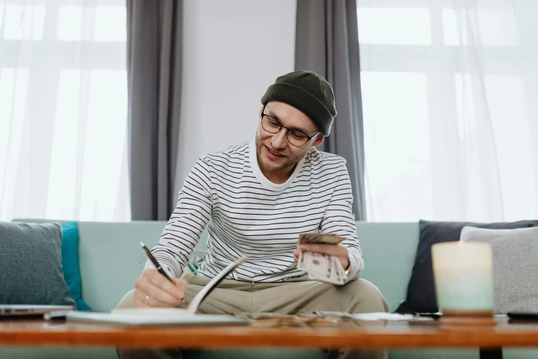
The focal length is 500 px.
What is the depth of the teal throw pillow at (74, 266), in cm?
220.7
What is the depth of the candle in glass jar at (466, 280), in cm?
83.3
